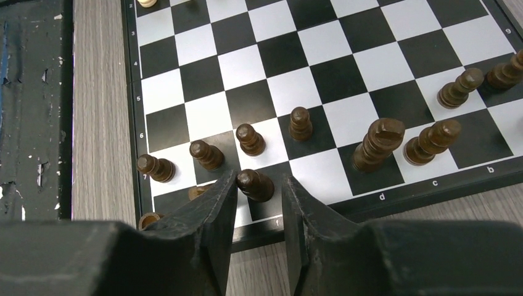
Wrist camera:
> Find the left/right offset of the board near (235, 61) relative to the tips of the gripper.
1.8 cm left
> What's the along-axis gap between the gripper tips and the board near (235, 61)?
roughly 9.7 cm
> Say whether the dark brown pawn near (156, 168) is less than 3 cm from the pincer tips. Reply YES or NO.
NO
